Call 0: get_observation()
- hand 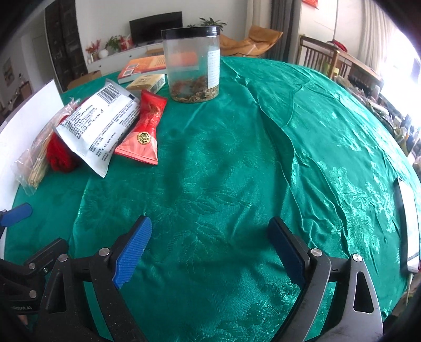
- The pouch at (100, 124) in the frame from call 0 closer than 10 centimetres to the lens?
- no
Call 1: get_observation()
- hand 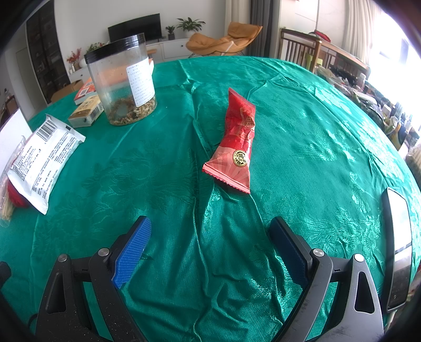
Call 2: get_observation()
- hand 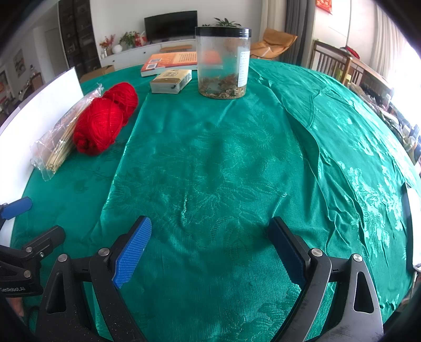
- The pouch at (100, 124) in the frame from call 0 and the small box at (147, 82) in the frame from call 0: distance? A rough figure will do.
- 14 centimetres
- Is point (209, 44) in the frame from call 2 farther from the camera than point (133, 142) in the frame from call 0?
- yes
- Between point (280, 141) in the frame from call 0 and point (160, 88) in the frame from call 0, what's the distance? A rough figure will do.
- 24 centimetres
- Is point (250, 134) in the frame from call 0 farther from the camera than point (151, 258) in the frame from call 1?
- yes
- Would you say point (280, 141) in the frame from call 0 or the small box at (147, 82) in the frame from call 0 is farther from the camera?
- the small box at (147, 82) in the frame from call 0
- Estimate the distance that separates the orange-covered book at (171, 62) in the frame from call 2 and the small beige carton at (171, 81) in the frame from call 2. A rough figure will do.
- 17 centimetres
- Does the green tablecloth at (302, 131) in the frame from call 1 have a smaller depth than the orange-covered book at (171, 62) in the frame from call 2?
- yes
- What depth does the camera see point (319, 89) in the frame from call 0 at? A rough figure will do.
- 31 centimetres
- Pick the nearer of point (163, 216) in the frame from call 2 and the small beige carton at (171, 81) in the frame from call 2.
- point (163, 216) in the frame from call 2
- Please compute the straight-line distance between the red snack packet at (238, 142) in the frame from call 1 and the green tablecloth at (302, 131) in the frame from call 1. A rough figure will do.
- 11 centimetres
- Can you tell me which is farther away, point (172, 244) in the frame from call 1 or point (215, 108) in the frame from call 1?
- point (215, 108) in the frame from call 1
